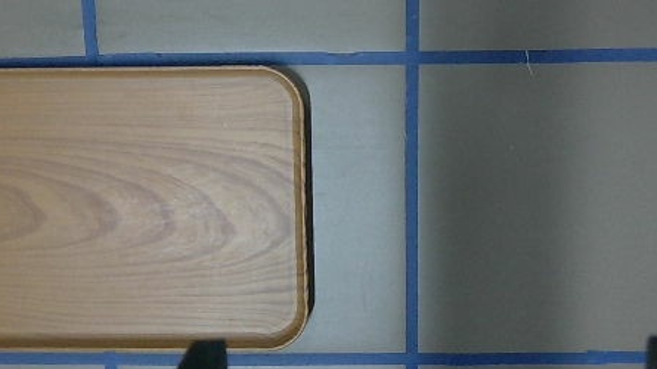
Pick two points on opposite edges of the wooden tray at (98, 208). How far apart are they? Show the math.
Actual size: about 22.3 cm
Edge pixels: (106, 70), (106, 347)
Size in pixels = 347 - 70 = 277 px
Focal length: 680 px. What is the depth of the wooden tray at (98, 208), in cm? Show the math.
Distance = focal length * actual size / size in pixels = 680 * 22.3 / 277 = 54.7 cm
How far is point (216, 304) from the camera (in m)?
0.542
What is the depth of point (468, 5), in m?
0.512
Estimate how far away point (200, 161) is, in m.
0.528
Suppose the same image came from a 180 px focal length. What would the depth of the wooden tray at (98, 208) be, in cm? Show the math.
Distance = focal length * actual size / size in pixels = 180 * 22.3 / 277 = 14.5 cm
